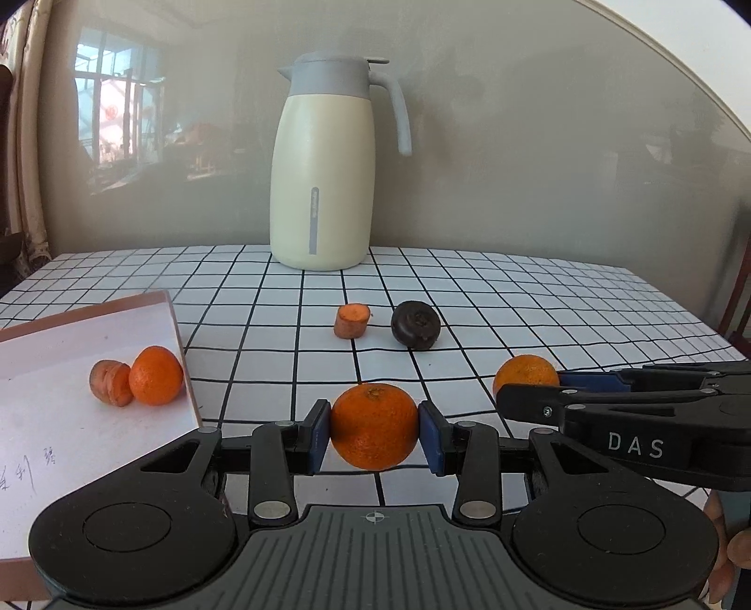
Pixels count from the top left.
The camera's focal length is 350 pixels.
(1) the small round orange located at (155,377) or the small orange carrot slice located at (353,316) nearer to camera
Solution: small round orange
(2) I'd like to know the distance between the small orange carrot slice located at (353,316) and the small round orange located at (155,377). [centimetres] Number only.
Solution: 16.2
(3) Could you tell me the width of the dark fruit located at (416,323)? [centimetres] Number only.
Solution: 4.1
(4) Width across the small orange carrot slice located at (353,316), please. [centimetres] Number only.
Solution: 2.6
